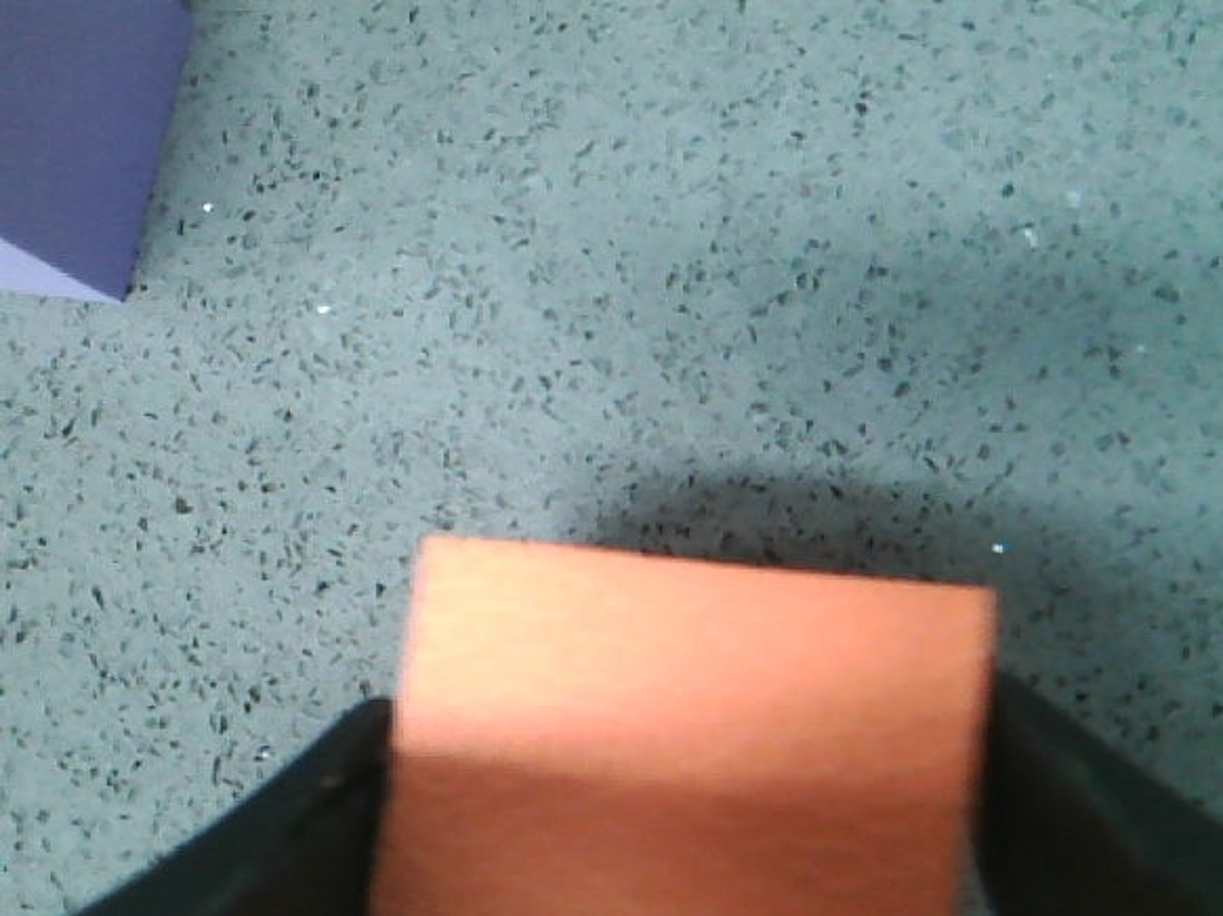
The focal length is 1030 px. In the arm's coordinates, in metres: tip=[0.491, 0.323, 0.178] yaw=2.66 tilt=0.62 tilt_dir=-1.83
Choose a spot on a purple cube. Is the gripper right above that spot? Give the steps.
Purple cube: pixel (91, 68)
Spot straight below the gripper: (692, 763)
Error right in the image ~ -0.102 m
Error up in the image ~ 0.116 m
Image right, in the arm's axes = (cos(yaw), sin(yaw)) = (cos(2.66), sin(2.66)) = (-0.886, 0.463)
Image up, in the arm's axes = (-sin(yaw), cos(yaw)) = (-0.463, -0.886)
Move = error right * image right + error up * image up = -0.102 * (-0.886, 0.463) + 0.116 * (-0.463, -0.886) = (0.037, -0.150) m
Target = tip + move = (0.491, 0.323) + (0.037, -0.150) = (0.528, 0.173) m
Distance to move = sqrt(0.037**2 + (-0.150)**2) = 0.154 m
Lined up (within 0.02 m)? 0.154 >= 0.02, so no
